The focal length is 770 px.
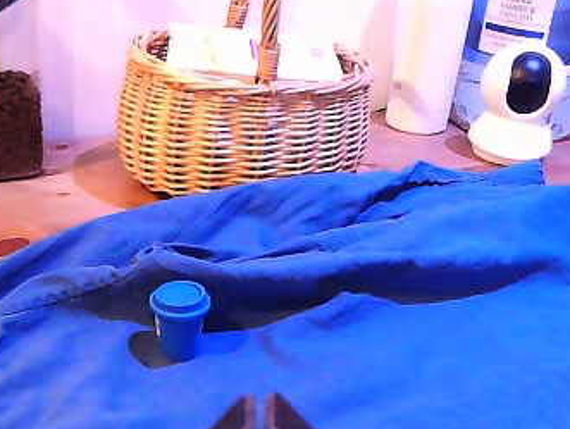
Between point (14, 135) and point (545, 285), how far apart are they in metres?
0.45

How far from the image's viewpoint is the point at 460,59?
881mm

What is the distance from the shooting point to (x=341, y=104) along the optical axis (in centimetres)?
63.7

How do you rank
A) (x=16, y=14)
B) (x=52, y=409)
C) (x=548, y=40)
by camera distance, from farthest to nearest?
(x=548, y=40) → (x=16, y=14) → (x=52, y=409)

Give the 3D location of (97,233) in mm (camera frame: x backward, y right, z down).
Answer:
(-525, -129, 13)

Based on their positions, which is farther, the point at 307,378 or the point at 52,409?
the point at 307,378

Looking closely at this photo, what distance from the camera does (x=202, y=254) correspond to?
51.9cm

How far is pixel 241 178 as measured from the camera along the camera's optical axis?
626 millimetres

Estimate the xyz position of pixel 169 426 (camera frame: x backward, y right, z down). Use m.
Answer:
(-0.407, -0.061, 0.113)

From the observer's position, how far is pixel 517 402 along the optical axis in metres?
0.46

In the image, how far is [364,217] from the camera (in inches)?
25.16

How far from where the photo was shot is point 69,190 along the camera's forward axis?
67.0 cm

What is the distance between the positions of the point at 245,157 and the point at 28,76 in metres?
0.22

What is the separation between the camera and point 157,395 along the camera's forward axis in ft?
1.41

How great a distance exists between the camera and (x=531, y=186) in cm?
63.5

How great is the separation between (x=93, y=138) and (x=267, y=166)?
0.24 meters

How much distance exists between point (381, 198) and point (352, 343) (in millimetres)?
194

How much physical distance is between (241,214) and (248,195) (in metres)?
0.02

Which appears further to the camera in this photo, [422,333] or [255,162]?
[255,162]

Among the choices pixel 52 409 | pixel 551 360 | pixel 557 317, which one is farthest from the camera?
pixel 557 317

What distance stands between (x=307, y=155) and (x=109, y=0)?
26.3cm

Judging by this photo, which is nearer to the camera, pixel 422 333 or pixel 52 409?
pixel 52 409

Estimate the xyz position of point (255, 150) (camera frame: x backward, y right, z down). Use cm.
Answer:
(-61.7, -2.3, -5.0)
